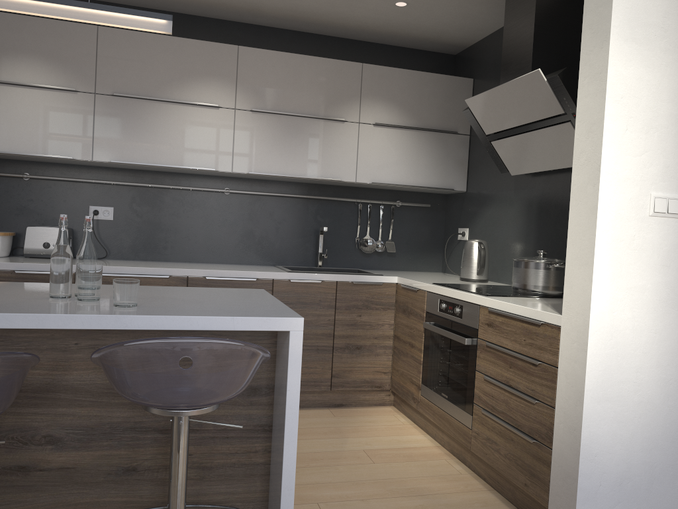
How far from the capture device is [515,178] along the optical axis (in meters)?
3.58

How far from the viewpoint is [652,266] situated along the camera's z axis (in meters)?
2.09

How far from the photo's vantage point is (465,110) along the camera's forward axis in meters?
3.45

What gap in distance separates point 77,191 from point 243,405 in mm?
2473

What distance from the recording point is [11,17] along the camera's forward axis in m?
3.34

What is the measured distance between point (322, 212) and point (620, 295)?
2.47m

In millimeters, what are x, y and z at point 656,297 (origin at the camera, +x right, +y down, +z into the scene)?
(1137, 153, 2102)

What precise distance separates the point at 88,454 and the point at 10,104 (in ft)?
7.93

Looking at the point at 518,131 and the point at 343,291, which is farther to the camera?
the point at 343,291

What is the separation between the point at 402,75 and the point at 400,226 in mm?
1083

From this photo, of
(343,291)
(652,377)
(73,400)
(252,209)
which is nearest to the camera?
(73,400)

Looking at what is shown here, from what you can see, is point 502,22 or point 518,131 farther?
point 502,22

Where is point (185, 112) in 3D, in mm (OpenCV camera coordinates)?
(-945, -876, 3622)

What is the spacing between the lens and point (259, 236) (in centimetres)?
411

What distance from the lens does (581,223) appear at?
2.09 meters

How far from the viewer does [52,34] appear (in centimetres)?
340

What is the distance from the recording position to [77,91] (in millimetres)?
3447

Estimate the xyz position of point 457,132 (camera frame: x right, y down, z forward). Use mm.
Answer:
(833, -852, 4116)

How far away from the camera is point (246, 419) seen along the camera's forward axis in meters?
1.92

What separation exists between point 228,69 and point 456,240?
197cm

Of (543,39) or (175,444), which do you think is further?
(543,39)

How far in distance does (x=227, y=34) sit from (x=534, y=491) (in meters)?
3.31

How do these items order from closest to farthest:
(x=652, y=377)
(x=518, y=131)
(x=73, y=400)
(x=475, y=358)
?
(x=73, y=400) → (x=652, y=377) → (x=475, y=358) → (x=518, y=131)
